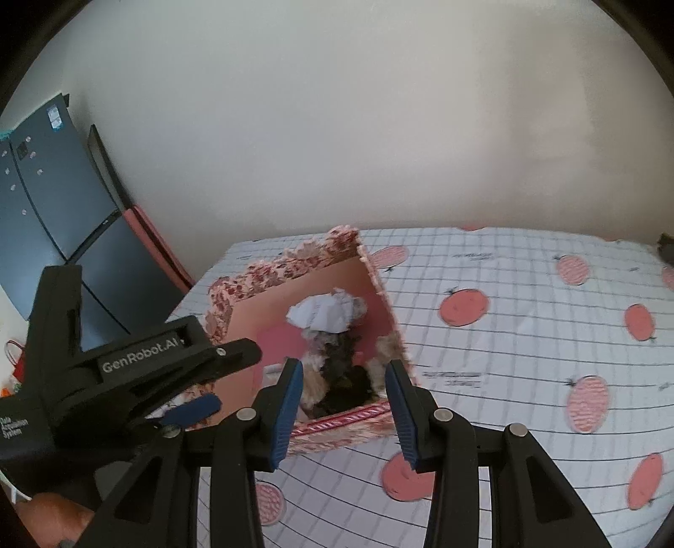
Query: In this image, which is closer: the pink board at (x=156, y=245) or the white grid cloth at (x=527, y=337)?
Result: the white grid cloth
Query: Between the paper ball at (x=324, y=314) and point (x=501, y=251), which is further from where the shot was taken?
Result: point (x=501, y=251)
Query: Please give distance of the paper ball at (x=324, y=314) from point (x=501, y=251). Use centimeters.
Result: 28.7 cm
